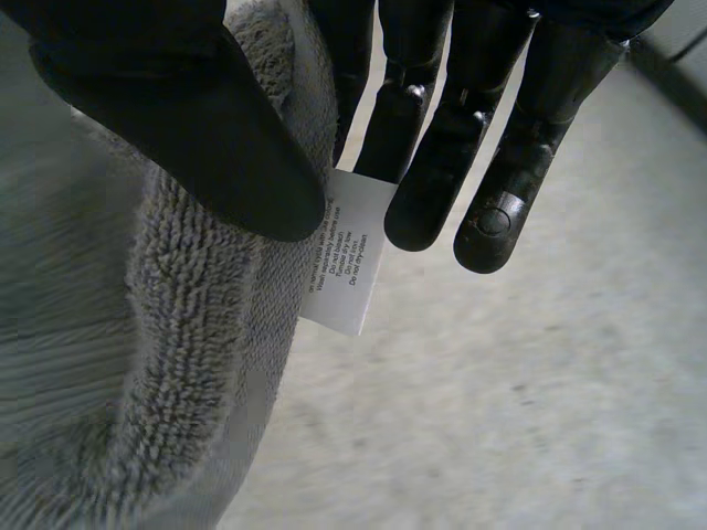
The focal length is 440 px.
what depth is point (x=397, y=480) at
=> 53.6 centimeters.
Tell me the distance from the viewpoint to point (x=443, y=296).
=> 68.5 centimeters.
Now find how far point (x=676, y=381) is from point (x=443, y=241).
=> 42.7 centimeters.
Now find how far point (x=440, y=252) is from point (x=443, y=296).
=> 7.9 centimeters.
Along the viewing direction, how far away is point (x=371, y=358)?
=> 61.0 centimeters.
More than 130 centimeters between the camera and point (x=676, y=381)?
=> No.
